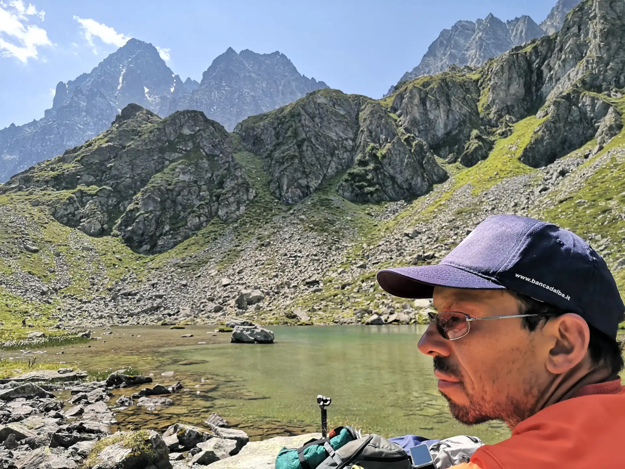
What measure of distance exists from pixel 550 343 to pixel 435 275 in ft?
2.32

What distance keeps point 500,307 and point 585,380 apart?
1.73 feet

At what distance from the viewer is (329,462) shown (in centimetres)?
276

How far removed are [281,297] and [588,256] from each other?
76.1 metres

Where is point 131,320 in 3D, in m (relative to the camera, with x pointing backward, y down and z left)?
(-75.75, 18.28, 38.24)

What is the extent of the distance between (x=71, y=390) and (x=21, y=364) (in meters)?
10.9

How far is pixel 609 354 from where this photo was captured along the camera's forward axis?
1.98 meters

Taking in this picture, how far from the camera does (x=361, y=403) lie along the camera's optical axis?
14758mm

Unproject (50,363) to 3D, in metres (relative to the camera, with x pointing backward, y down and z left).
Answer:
(-26.17, 9.41, 19.11)

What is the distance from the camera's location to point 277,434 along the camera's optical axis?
38.3 feet

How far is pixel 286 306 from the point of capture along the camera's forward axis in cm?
7231

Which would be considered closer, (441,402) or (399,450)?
(399,450)

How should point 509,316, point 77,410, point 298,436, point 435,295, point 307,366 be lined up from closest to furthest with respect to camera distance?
point 509,316
point 435,295
point 298,436
point 77,410
point 307,366

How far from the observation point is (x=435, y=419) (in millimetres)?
12555

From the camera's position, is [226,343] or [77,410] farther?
[226,343]

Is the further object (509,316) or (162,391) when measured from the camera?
(162,391)

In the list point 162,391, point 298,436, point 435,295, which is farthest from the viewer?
point 162,391

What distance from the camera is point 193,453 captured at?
9.92 meters

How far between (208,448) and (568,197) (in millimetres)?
82610

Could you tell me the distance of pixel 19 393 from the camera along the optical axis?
57.0 feet

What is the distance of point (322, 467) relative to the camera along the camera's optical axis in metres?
2.67

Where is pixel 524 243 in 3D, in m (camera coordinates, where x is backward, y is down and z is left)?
(-2.08, 0.05, -1.23)

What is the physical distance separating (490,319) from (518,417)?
0.58 metres
